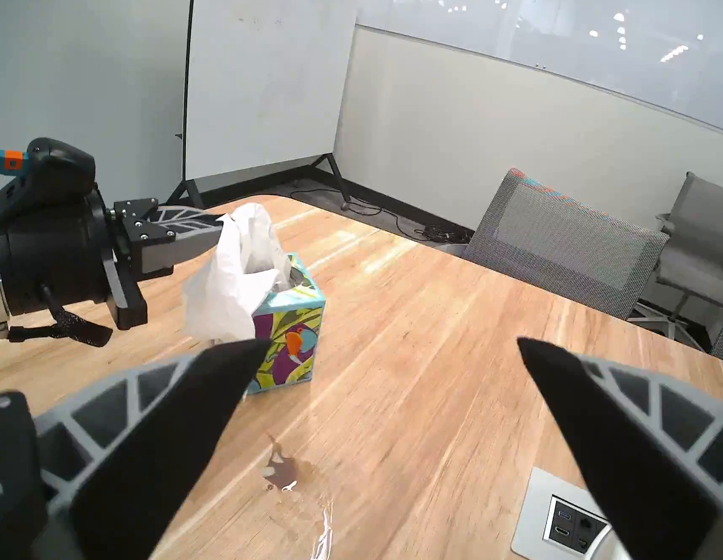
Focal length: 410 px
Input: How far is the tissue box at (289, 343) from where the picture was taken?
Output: Around 491mm.
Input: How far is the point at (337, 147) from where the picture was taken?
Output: Around 2947mm.
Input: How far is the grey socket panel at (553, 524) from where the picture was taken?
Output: Around 421mm.
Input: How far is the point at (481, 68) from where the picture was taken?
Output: Around 2245mm.
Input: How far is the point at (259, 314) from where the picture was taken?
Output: Around 447mm.
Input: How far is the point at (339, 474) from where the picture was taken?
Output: Around 443mm.
